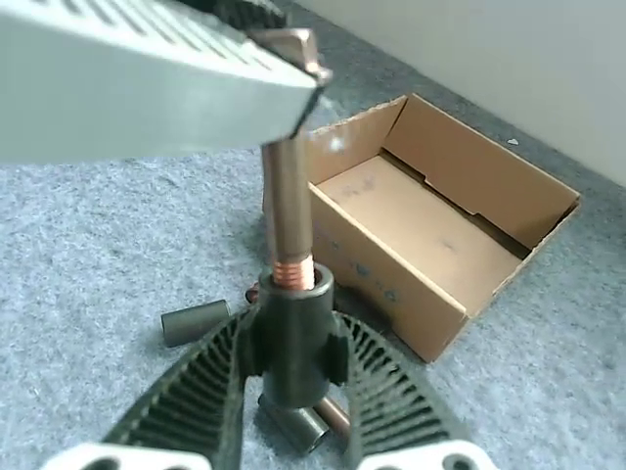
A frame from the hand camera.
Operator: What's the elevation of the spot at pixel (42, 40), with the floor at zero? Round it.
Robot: 20 cm
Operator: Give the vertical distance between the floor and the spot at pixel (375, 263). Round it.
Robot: 4 cm
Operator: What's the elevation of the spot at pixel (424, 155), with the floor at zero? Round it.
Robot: 2 cm
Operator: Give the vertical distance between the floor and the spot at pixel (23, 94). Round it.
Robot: 19 cm
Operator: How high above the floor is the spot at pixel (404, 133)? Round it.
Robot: 3 cm
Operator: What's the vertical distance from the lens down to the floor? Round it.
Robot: 22 cm
